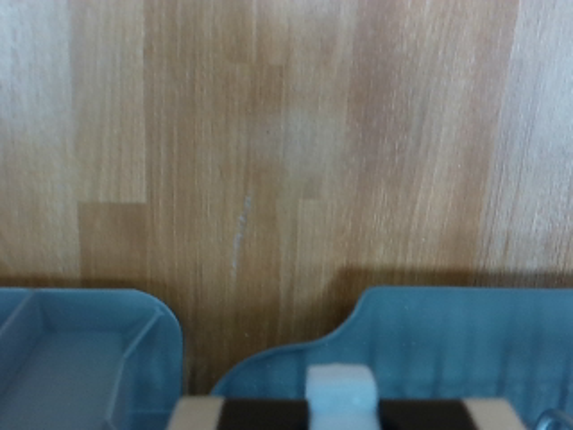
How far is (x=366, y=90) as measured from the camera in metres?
0.23

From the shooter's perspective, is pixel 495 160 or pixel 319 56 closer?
pixel 319 56

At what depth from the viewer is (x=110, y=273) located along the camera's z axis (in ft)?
0.77

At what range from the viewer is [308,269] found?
0.25 m

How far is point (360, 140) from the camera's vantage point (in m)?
0.23

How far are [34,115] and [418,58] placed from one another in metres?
0.15

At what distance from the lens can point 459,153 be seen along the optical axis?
23.8 centimetres

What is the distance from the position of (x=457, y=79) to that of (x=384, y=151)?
42 millimetres

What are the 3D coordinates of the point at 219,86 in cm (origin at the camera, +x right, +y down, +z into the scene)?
(-3.0, -5.1, 21.8)

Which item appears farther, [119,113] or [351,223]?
[351,223]

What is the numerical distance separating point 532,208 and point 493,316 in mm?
53

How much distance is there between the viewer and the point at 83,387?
0.628ft

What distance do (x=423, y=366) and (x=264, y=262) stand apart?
0.08 metres

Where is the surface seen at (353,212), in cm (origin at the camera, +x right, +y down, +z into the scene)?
(2.5, -0.1, 24.0)

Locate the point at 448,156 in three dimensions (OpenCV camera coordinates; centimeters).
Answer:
(6.6, -2.5, 23.8)

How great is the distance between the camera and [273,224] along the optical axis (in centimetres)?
23.8

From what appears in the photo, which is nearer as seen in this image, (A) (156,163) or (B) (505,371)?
(A) (156,163)

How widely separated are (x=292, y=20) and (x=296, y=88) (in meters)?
0.03

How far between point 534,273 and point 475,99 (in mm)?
89

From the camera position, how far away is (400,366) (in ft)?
0.78

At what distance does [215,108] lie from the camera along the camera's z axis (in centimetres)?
22.0
